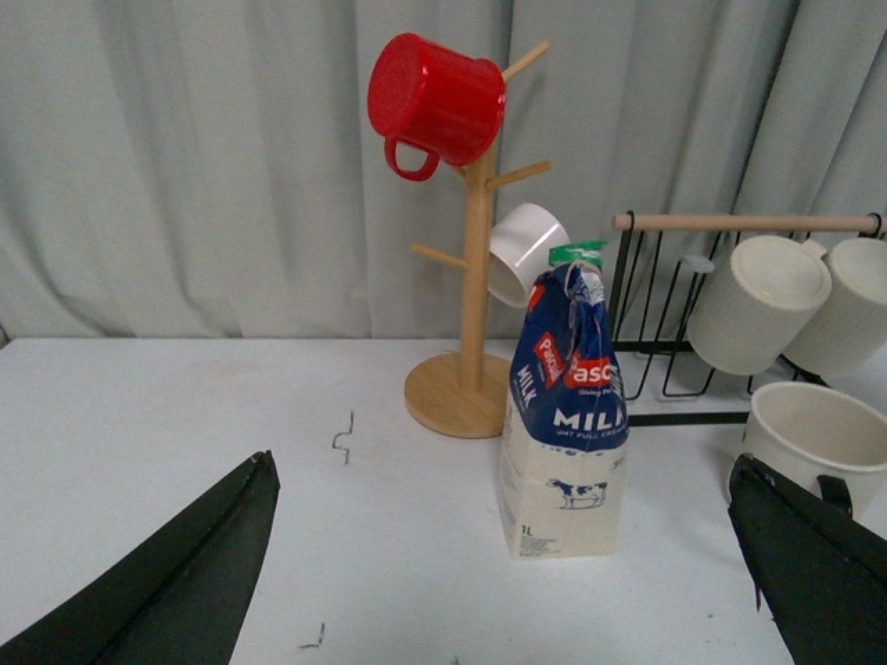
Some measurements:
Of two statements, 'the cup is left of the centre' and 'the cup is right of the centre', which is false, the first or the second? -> the first
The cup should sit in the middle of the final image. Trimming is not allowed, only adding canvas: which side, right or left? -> right
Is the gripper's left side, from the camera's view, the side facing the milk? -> no
